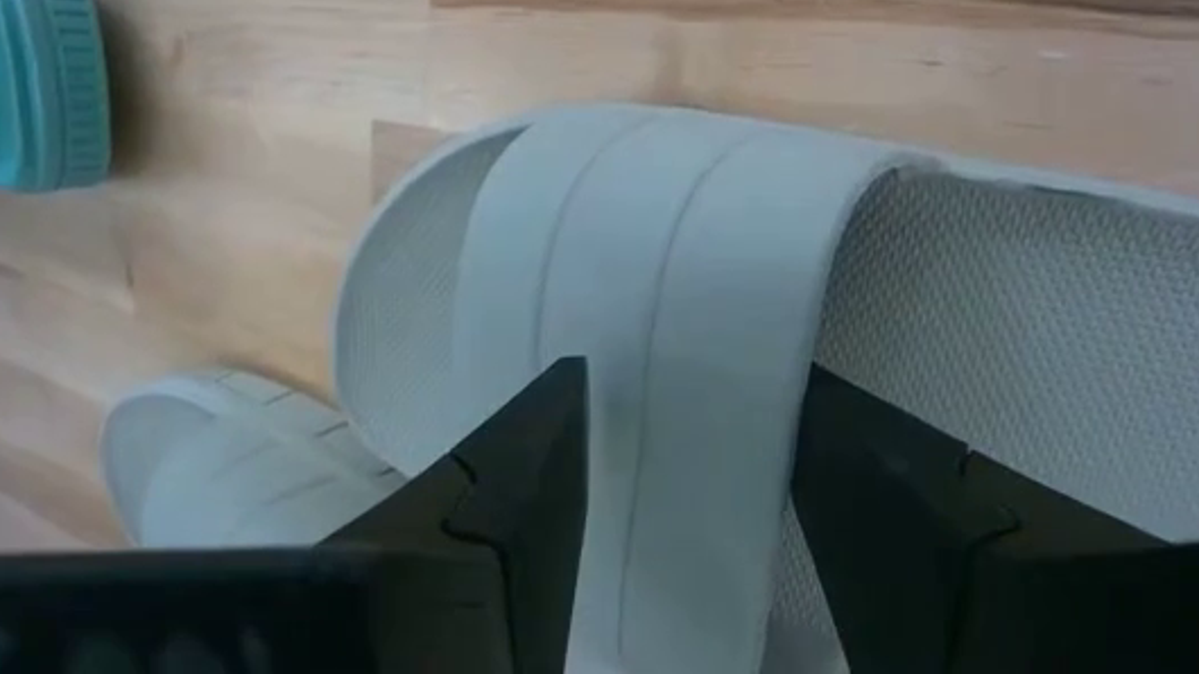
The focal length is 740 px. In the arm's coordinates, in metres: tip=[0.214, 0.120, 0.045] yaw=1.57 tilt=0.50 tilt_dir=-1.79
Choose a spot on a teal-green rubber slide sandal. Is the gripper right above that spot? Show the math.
Teal-green rubber slide sandal: pixel (10, 73)
Going straight down, the gripper lands at: (702, 383)
Gap right in the image ≈ -0.235 m
Gap up in the image ≈ 0.044 m
Image right, in the arm's axes = (cos(yaw), sin(yaw)) = (cos(1.57), sin(1.57)) = (0.001, 1.000)
Image up, in the arm's axes = (-sin(yaw), cos(yaw)) = (-1.000, 0.001)
Move = gap right · image right + gap up · image up = -0.235 · (0.001, 1.000) + 0.044 · (-1.000, 0.001) = (-0.044, -0.235) m
New position = tip + move = (0.214, 0.120) + (-0.044, -0.235) = (0.170, -0.115) m
Length of the move = √((-0.044)² + (-0.235)²) = 0.239 m
Lined up (within 0.02 m)? 0.239 ≥ 0.02, so no
